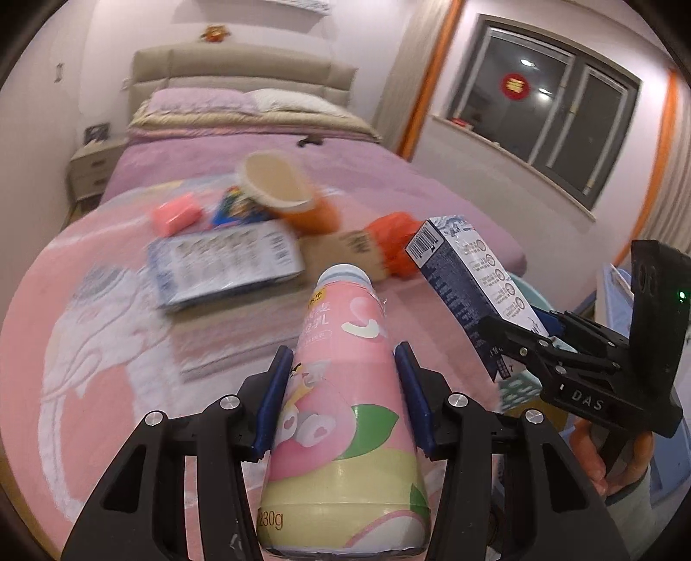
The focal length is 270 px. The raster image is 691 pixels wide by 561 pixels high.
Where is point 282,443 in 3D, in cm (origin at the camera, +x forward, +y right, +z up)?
(7.1, -2.0, -5.0)

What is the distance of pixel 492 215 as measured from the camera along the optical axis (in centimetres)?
184.3

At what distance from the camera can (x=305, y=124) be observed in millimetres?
1456

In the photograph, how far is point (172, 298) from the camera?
17.1 cm

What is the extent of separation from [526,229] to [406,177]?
1097 mm

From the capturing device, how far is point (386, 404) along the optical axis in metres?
0.080

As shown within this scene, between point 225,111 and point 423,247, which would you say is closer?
point 423,247

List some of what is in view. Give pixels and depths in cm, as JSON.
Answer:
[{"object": "pink plastic yogurt-drink bottle", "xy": [341, 410], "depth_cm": 7.6}]

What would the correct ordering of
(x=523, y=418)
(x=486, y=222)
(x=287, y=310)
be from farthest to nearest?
(x=486, y=222)
(x=287, y=310)
(x=523, y=418)

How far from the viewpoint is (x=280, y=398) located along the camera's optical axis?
88 mm

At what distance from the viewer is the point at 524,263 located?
3.954ft

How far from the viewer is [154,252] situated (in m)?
0.174

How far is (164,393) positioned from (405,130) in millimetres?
2643

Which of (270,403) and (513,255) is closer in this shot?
(270,403)

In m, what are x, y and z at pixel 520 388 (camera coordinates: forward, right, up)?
(0.295, 0.246, -0.145)

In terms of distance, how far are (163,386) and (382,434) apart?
0.172 meters

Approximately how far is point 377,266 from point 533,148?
2136mm

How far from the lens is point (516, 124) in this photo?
1504 mm
